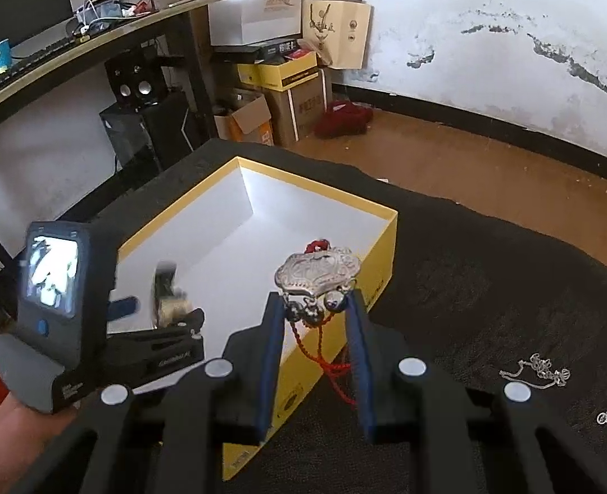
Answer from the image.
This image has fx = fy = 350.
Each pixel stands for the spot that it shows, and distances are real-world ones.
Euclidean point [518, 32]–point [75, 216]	81.4 in
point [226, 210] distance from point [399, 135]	49.6 in
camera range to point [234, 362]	3.5 in
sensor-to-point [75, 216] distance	50.8 in
